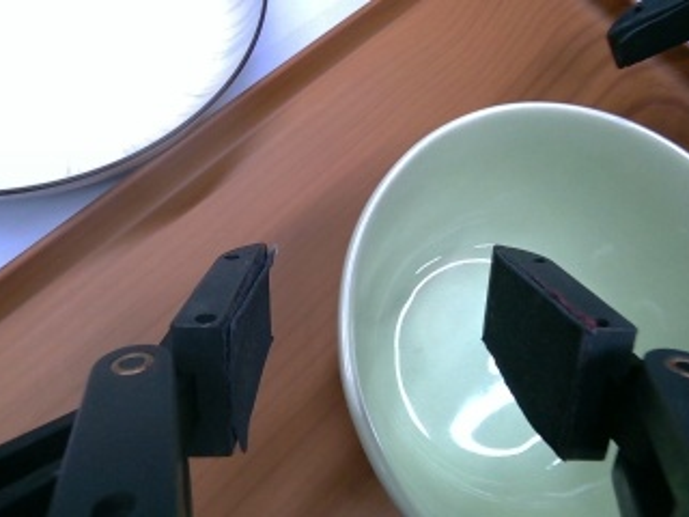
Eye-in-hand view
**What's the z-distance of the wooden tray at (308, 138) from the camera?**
around 18.4 cm

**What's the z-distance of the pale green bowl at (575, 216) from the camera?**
around 15.4 cm

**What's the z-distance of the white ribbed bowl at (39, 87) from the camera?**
around 16.7 cm

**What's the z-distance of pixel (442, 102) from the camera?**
around 20.2 cm

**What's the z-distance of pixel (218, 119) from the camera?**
around 16.9 cm

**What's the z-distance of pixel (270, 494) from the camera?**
around 14.2 cm

